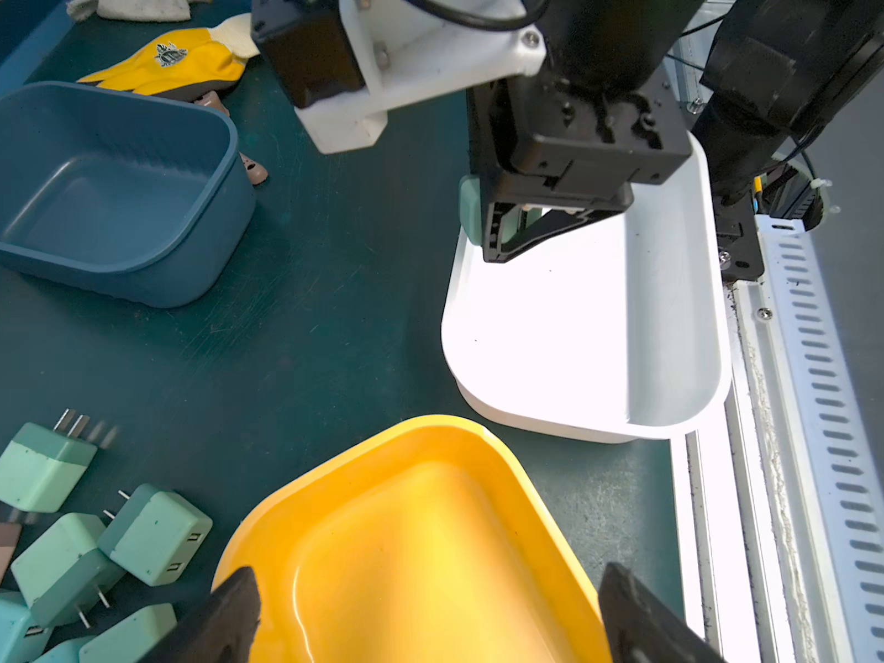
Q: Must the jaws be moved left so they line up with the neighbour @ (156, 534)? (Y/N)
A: Y
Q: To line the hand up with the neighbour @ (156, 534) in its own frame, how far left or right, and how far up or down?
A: Left: 6.3 inches; down: 3.8 inches
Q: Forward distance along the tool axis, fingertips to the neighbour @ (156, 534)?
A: About 3.4 inches
